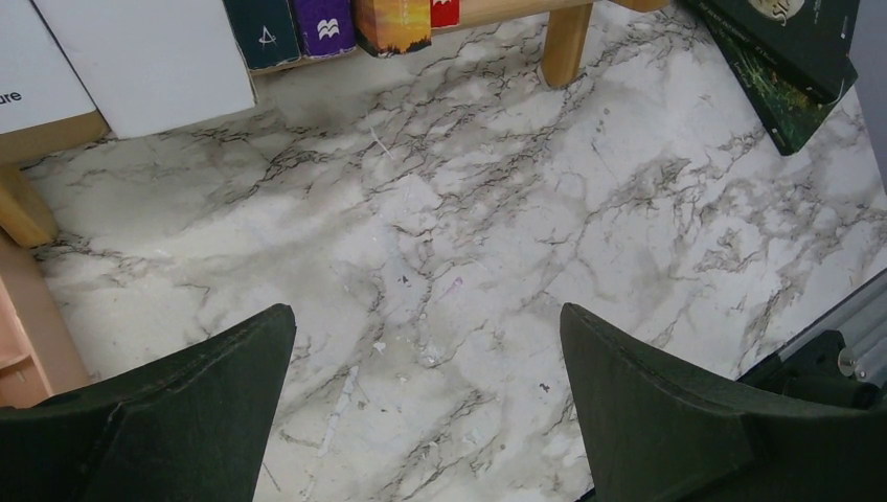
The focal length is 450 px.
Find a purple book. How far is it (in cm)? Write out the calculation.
Pixel: (324, 21)
Edges: (298, 30), (352, 21)
Size in pixels = √((352 - 298)² + (30 - 21)²) = 55 px
Physical size ≈ 2.0 cm
Distance = focal length · physical size / size in pixels = 450 · 2.0 / 55 = 16.4 cm
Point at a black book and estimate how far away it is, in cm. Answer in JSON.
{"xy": [796, 31], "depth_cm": 43.3}
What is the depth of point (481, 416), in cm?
32.0
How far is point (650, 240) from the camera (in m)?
0.389
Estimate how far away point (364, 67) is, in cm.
30.2
